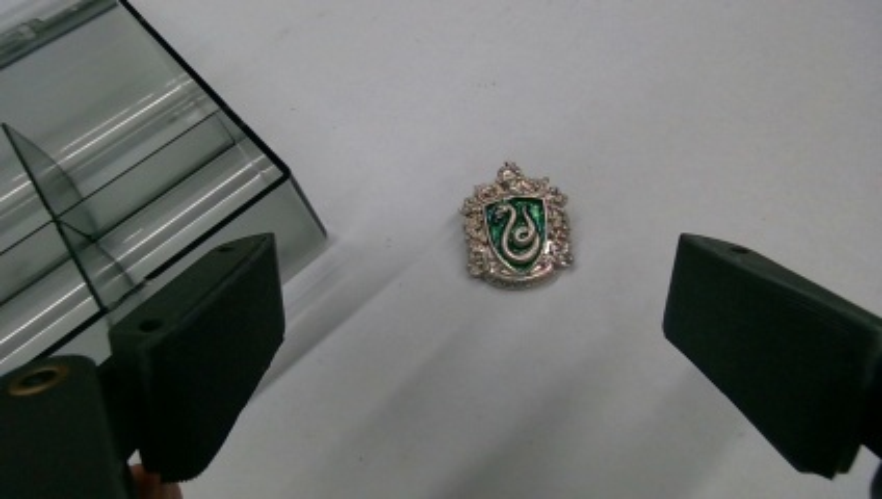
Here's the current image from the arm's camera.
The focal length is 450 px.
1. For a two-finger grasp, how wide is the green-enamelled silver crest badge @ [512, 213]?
Around 3.2 cm
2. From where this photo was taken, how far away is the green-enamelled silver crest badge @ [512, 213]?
Around 14.3 cm
